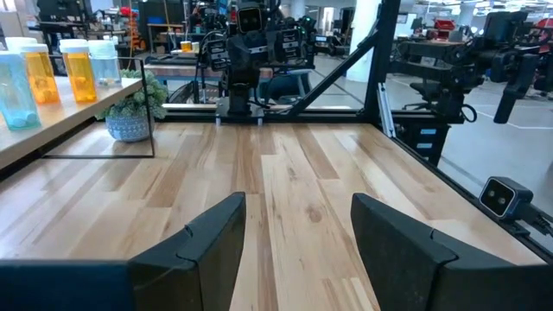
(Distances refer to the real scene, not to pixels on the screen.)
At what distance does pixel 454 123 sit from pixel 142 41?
16.137ft

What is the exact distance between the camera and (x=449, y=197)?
44.4 cm

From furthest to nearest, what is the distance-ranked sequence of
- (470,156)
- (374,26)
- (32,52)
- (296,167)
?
(470,156) > (374,26) > (296,167) > (32,52)

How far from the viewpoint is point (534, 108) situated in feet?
13.60

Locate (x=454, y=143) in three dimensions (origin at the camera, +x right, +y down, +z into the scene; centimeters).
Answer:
(182.3, -14.6, 287.0)

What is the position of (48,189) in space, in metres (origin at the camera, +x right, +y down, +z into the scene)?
(-0.348, 0.048, 0.419)

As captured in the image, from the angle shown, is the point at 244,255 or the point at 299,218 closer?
the point at 244,255

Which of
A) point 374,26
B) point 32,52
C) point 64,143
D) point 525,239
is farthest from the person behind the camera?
point 374,26

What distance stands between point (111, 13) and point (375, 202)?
5551 mm

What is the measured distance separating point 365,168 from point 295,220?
0.21 m

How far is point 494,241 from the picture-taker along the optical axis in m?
0.35

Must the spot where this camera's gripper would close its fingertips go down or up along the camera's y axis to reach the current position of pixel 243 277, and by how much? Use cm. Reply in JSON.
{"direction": "down", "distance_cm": 10.4}

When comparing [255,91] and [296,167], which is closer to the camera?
[296,167]

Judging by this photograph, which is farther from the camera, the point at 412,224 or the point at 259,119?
the point at 259,119

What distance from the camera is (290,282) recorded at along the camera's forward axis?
286 mm

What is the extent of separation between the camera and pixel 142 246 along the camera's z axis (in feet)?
1.05

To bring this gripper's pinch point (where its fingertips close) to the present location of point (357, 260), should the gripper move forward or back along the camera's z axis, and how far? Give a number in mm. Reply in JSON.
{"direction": "forward", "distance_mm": 206}

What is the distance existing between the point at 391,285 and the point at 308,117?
2.293 ft

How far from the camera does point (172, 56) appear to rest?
211.0 centimetres

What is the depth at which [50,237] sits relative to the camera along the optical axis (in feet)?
1.08

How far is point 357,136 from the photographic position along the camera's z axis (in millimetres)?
678

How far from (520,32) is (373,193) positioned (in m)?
0.62

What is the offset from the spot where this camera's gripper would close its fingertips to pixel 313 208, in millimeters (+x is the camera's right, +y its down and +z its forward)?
(40, 54, 293)

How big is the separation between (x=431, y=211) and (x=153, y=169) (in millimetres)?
456

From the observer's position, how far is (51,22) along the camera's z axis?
417.0 cm

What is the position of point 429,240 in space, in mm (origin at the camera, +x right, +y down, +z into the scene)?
(37, 20, 69)

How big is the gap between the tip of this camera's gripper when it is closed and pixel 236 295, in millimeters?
201
